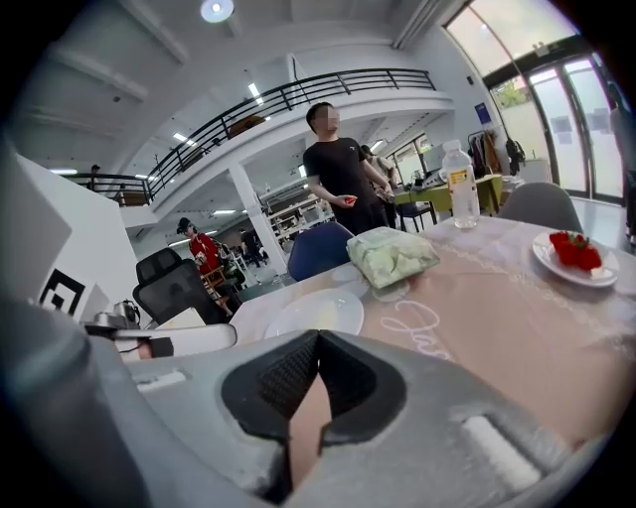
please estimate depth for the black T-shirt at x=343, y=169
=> 0.90 m
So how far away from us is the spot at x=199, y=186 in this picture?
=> 2.27 m
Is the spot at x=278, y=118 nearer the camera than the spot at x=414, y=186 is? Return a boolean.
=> false
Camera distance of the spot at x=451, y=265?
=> 0.19 m
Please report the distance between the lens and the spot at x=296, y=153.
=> 3.06 m
